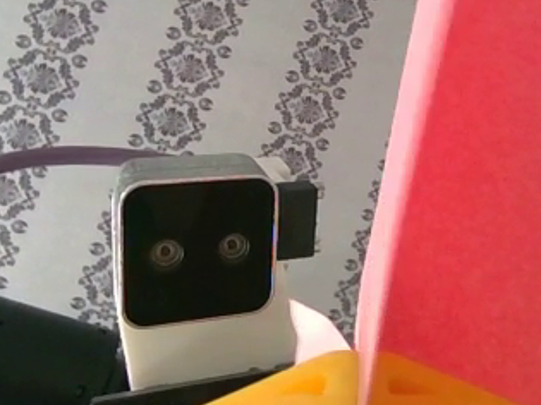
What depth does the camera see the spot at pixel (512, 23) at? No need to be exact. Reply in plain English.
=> Looking through the camera, the spot at pixel (512, 23) is about 5 inches away.
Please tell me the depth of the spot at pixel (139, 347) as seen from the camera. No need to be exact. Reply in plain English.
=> From where the picture was taken, the spot at pixel (139, 347) is about 7 inches away.
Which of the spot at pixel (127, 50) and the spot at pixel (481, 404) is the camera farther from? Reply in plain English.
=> Comparing how far the spot at pixel (127, 50) and the spot at pixel (481, 404) are from the camera, the farther is the spot at pixel (127, 50).
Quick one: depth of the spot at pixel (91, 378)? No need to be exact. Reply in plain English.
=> The spot at pixel (91, 378) lies at roughly 10 inches from the camera.
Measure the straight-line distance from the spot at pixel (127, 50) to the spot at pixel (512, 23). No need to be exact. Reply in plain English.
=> The distance from the spot at pixel (127, 50) to the spot at pixel (512, 23) is 19 inches.
